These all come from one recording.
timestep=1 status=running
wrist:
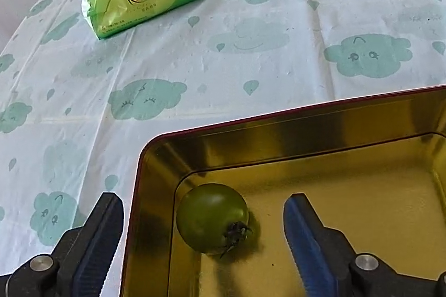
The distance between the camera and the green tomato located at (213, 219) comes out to 5.8 inches.
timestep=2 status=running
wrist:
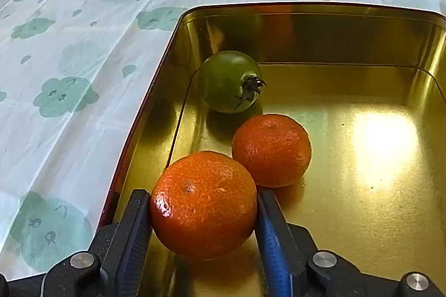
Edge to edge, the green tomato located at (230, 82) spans 1.4 inches.
